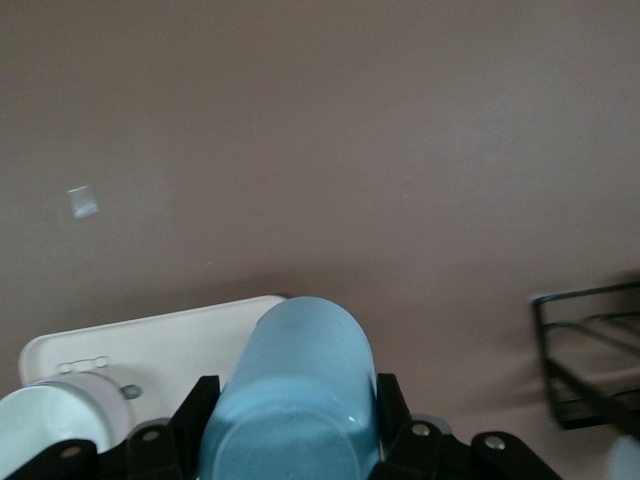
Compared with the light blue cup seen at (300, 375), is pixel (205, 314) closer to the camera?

nope

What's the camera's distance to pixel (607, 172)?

365 millimetres

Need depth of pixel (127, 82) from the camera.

388 millimetres

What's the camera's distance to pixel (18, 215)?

407 millimetres

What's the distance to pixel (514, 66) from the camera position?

363 millimetres

